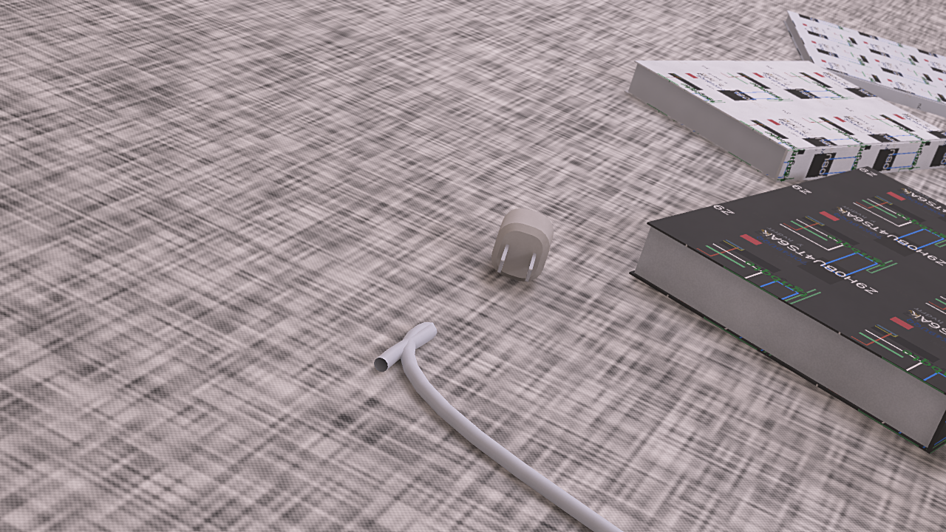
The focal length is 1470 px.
[request] How far does the book located at (788, 117) lie from the point of view of this shot?
(a) 37 inches (b) 9 inches (c) 19 inches
[reply] (a)
[request] Work out how far the plug located at (522, 244) is from the camera's viewpoint.
(a) 26 inches (b) 10 inches (c) 16 inches (d) 6 inches
[reply] (a)
[request] Give me the range from the camera to the spot at (864, 67).
(a) 11 inches (b) 96 inches (c) 46 inches (d) 22 inches
[reply] (c)
[request] Tell me how far into the scene the spot at (727, 57) sits, measured from the camera.
(a) 21 inches (b) 44 inches
[reply] (b)
[request] In terms of distance from the camera, does the spot at (854, 503) exceed the spot at (703, 120)?
(a) No (b) Yes
[reply] (a)
